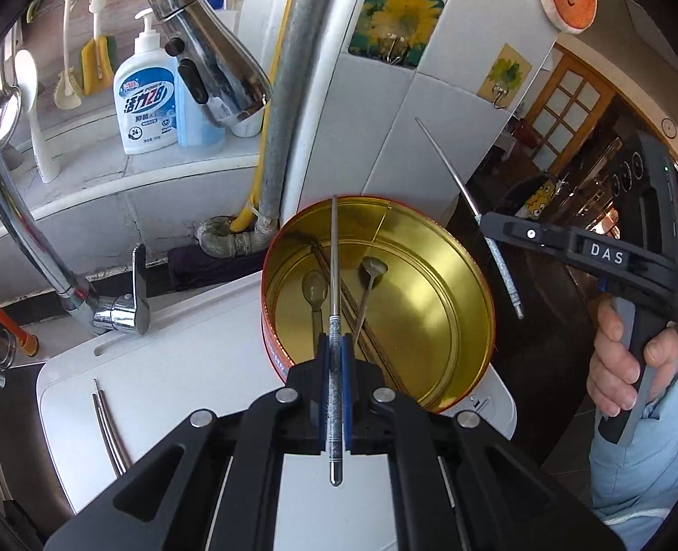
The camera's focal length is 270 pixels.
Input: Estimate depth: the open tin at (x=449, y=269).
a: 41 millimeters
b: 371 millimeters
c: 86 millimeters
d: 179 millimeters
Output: b
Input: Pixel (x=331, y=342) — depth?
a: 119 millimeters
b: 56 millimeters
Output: a
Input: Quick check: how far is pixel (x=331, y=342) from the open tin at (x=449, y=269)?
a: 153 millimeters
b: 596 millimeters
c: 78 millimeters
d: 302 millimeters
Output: d
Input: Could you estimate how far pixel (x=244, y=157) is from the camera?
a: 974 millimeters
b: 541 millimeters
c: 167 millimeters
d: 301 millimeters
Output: d
